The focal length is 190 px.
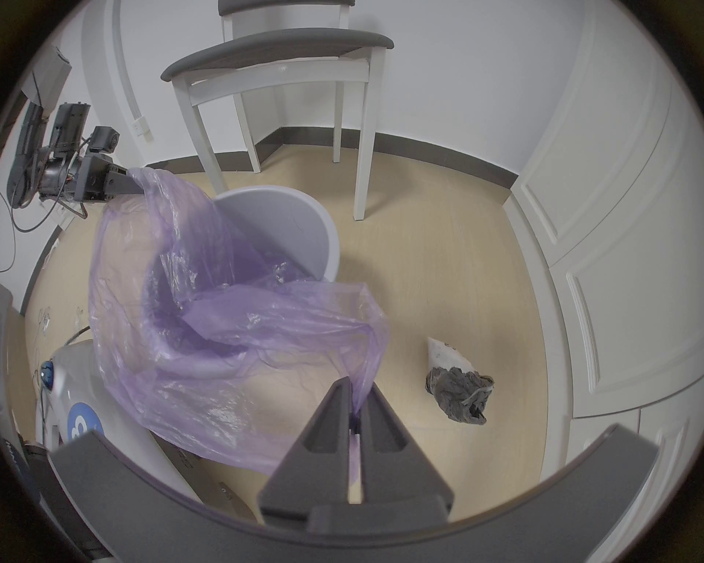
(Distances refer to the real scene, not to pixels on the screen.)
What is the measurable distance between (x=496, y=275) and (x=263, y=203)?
58.9cm

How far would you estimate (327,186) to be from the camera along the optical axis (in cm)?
60.9

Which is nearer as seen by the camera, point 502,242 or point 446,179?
point 502,242

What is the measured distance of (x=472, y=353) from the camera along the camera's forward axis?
14.13 inches

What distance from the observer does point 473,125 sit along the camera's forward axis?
0.559m

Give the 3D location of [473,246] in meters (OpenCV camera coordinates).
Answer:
(0.371, -0.112, 0.511)

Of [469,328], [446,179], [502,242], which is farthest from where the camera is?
[446,179]

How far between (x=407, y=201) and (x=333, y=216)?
0.258 metres

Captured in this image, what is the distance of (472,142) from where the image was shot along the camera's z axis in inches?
24.46

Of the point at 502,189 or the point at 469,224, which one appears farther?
the point at 502,189

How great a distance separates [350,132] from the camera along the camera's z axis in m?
0.713

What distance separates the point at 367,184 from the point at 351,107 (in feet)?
1.735

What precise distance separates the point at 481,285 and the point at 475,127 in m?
0.690

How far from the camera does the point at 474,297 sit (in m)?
0.426

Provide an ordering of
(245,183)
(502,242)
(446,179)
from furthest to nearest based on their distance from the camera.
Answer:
1. (446,179)
2. (245,183)
3. (502,242)

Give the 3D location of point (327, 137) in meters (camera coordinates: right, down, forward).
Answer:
(-0.112, -0.672, 0.744)

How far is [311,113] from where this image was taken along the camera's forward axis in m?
0.654

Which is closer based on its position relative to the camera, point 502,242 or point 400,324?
point 400,324

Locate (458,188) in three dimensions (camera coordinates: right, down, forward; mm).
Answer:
(440, -390, 669)

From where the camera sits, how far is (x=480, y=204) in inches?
24.67

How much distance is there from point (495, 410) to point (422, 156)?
3.156 ft

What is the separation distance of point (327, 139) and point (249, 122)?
367mm

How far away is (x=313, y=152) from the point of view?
74.4 centimetres
